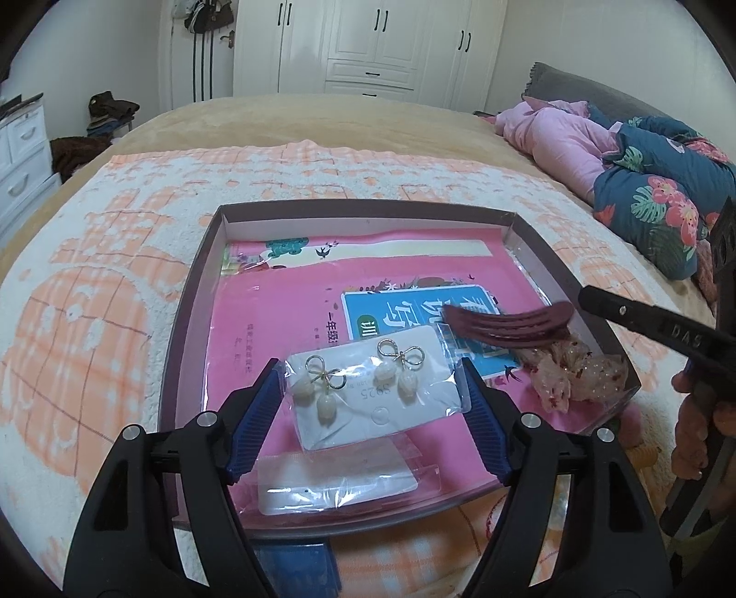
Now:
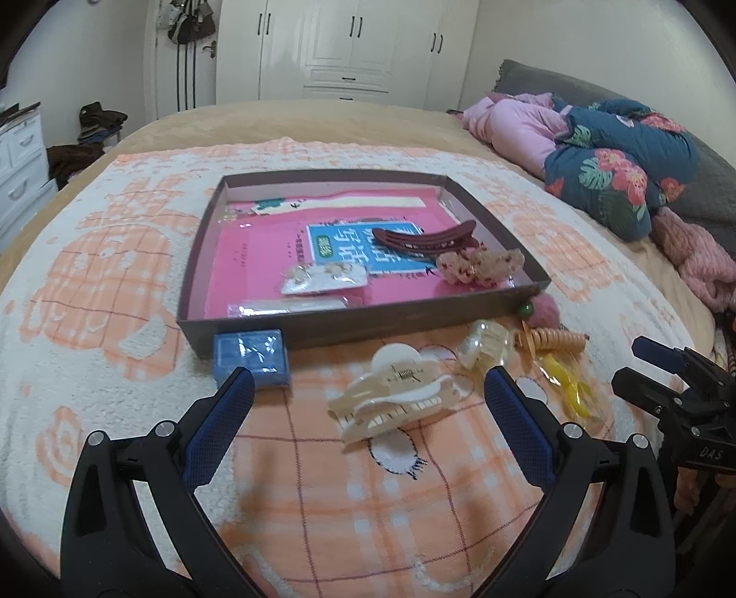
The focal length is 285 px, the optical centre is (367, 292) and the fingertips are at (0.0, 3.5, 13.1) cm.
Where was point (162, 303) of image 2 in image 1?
[140, 422]
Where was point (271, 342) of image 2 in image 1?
[313, 561]
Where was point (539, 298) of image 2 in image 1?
[628, 408]
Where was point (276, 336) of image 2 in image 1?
[319, 550]
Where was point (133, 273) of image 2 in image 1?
[100, 361]
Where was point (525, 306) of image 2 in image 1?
[613, 421]
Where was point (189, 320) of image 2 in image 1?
[184, 524]
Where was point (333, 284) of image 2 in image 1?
[394, 428]
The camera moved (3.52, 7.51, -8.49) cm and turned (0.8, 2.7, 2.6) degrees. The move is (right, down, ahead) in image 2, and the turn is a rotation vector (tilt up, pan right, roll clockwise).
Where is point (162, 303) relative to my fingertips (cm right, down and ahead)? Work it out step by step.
Same point in image 1: (140, 422)
Lens distortion: too large to triangulate
Depth by eye ≈ 18.8 cm
Right of the camera ≈ -16.8 cm
Down from the camera ≈ 0.9 cm
From the fingertips = (right, down, depth) - fingertips = (-16.8, 0.9, 18.8) - (0.0, 3.5, 13.1) = (-16.8, -2.6, 5.7) cm
If I closed now, would that point be between the fingertips? no
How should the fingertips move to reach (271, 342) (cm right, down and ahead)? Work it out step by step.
Same point in image 1: (313, 561)
Lens distortion: too large to triangulate
Depth by eye ≈ 15.1 cm
Right of the camera ≈ -5.4 cm
Down from the camera ≈ 2.8 cm
From the fingertips = (right, down, depth) - fingertips = (-5.4, 2.8, 15.1) - (0.0, 3.5, 13.1) = (-5.4, -0.7, 2.0) cm
If I closed now, would that point be between the fingertips? no
